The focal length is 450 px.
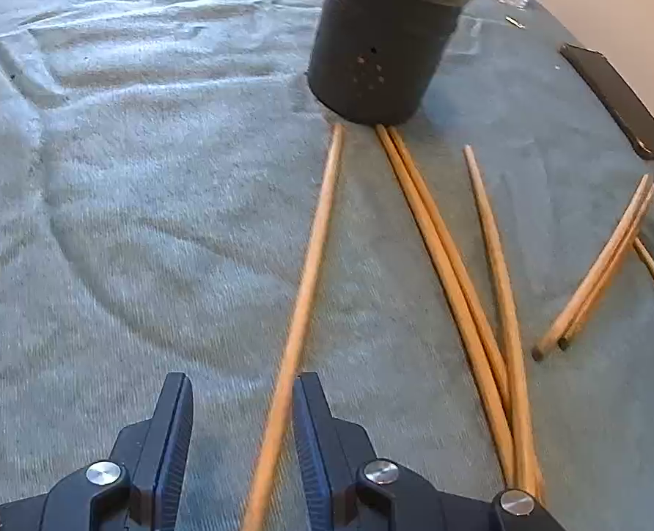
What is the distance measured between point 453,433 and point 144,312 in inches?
5.37

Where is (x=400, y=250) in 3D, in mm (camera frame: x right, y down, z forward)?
(36, -7, 215)

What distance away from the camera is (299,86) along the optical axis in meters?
0.266

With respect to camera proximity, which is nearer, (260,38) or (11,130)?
(11,130)

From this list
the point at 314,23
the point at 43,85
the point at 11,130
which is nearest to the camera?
the point at 11,130

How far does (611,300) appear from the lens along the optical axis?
23.5cm

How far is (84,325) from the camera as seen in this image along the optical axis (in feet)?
0.525

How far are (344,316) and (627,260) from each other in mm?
212

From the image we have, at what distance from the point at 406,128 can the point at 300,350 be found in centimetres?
15.9

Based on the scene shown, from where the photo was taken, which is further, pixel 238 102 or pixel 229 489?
pixel 238 102

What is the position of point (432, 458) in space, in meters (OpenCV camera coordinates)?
(0.045, 0.076, 0.166)

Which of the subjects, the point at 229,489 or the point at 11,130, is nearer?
the point at 229,489

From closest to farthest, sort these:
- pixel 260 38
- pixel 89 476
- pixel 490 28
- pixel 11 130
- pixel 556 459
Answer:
pixel 89 476, pixel 556 459, pixel 11 130, pixel 260 38, pixel 490 28

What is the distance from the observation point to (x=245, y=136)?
0.232 m

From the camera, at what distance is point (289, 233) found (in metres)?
0.206

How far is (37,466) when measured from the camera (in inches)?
5.00

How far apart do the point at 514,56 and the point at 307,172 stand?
0.278m

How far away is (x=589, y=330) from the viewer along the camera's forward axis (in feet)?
0.719

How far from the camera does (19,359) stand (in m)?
0.145

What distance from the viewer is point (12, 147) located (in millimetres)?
196

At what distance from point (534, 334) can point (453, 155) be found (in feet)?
0.383

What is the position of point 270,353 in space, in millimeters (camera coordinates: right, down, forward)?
(-22, 35, 174)

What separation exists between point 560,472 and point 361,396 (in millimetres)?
107
